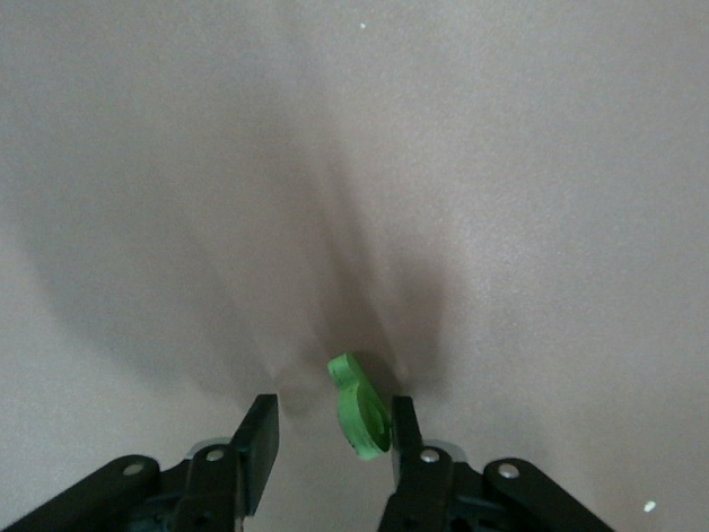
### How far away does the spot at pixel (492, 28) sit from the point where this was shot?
around 12.1 centimetres

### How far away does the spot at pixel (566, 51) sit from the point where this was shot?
around 12.1 centimetres

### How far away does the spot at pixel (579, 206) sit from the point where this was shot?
around 13.3 centimetres

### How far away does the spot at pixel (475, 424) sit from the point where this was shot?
around 15.7 centimetres

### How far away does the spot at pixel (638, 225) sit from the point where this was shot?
around 13.4 centimetres

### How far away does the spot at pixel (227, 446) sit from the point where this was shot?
around 12.1 centimetres

